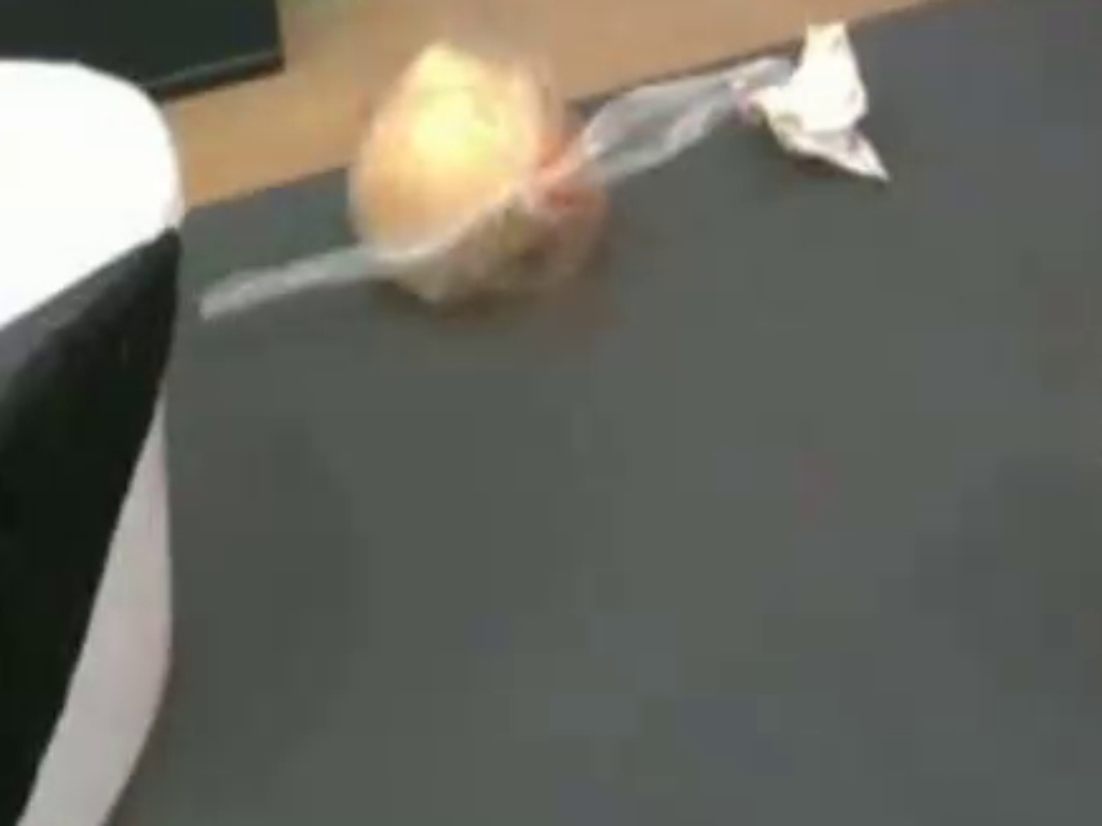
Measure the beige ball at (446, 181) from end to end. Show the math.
Actual size ≈ 7.9 cm
Edges: (352, 219), (571, 132)
Apparent size = √((571 − 352)² + (219 − 132)²) = 236 px
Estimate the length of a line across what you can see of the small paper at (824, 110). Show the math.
Actual size ≈ 4.1 cm
Edges: (767, 126), (867, 99)
Apparent size = √((867 − 767)² + (126 − 99)²) = 104 px
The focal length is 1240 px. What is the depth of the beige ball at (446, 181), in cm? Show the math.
Depth = focal length × actual size / apparent size = 1240 × 7.9 / 236 = 41.5 cm
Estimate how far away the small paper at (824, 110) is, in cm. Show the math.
Depth = focal length × actual size / apparent size = 1240 × 4.1 / 104 = 48.9 cm
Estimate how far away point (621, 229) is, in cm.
46.1
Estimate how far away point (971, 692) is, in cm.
26.4
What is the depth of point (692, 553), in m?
0.312
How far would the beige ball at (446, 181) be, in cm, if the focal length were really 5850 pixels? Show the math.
Depth = focal length × actual size / apparent size = 5850 × 7.9 / 236 = 195.8 cm
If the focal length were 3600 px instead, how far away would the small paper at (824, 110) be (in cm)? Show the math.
Depth = focal length × actual size / apparent size = 3600 × 4.1 / 104 = 141.9 cm
